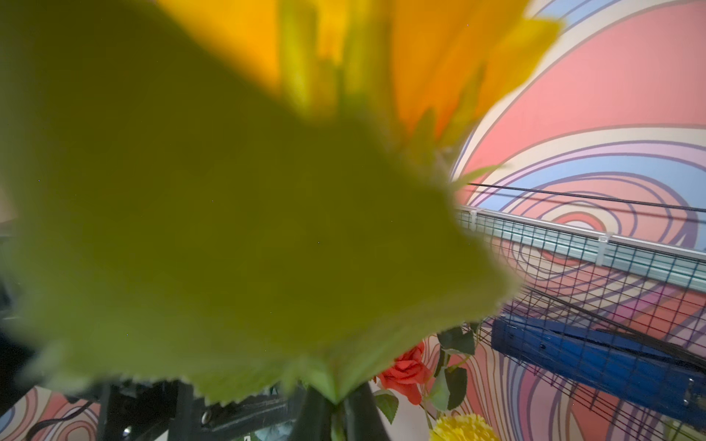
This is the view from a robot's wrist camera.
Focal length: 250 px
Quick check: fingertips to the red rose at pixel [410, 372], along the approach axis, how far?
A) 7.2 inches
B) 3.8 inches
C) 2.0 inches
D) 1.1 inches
B)
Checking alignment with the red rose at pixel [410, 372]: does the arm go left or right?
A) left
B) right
B)
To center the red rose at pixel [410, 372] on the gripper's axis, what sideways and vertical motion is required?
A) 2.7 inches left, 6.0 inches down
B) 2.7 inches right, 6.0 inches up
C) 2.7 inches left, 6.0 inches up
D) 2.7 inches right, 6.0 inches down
D)
